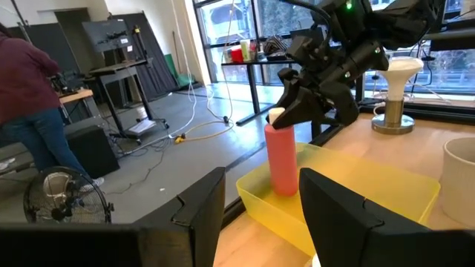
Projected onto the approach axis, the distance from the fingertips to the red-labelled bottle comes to 267 millimeters.
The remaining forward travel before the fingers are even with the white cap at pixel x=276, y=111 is 290 millimeters.
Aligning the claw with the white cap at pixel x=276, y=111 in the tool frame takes 49 millimeters right and 42 millimeters down.
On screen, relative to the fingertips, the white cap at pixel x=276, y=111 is higher.
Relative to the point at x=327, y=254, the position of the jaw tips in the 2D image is higher.
